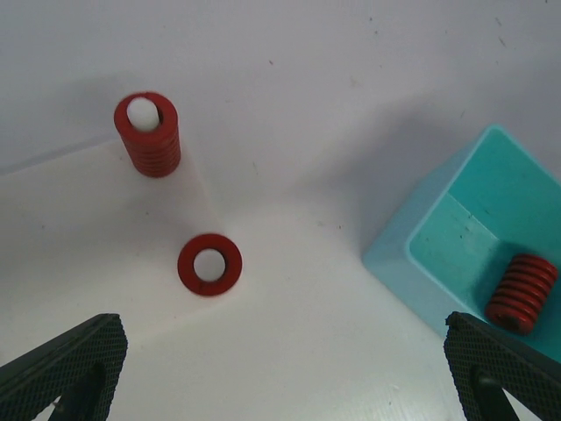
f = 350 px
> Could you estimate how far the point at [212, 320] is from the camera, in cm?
around 21.3 cm
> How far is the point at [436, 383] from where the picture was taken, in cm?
around 23.4 cm
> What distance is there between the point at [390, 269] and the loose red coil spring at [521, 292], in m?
around 0.105 m
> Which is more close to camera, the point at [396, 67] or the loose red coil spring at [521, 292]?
the loose red coil spring at [521, 292]
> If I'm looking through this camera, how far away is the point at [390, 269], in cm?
around 21.2 cm
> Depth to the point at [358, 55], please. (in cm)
around 27.9 cm
